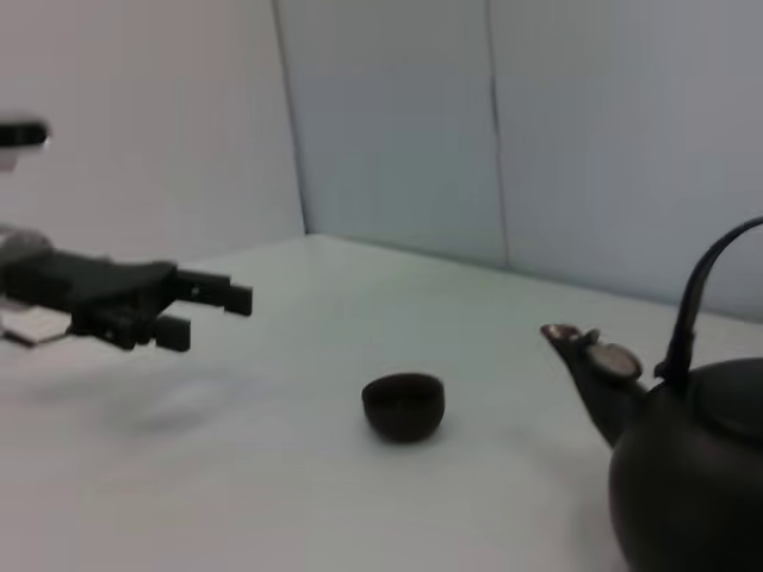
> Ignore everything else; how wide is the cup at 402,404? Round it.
approx. 5 centimetres
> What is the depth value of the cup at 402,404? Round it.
approx. 45 centimetres
